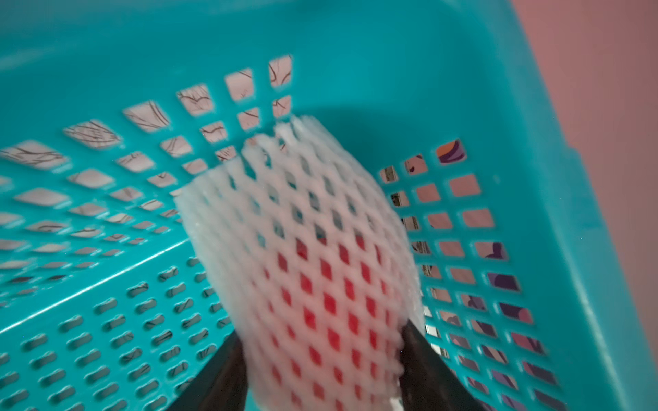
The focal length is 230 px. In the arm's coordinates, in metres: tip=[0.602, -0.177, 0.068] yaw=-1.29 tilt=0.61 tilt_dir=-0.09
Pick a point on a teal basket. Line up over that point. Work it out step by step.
Teal basket: at (140, 87)
Going straight down, the gripper lands at: (325, 333)
Error right in the image ~ -0.050 m
Error up in the image ~ 0.065 m
Image right, in the arm's axes = (cos(yaw), sin(yaw)) = (cos(-1.29), sin(-1.29)) = (0.277, -0.961)
Image up, in the arm's axes = (-sin(yaw), cos(yaw)) = (0.961, 0.277)
Move = error right * image right + error up * image up = -0.050 * (0.277, -0.961) + 0.065 * (0.961, 0.277) = (0.049, 0.066) m
New position = tip + move = (0.602, -0.177) + (0.049, 0.066) = (0.651, -0.111) m
Distance to move = sqrt(0.049**2 + 0.066**2) = 0.082 m
Lined up to begin with (within 0.02 m)? 0.082 >= 0.02, so no
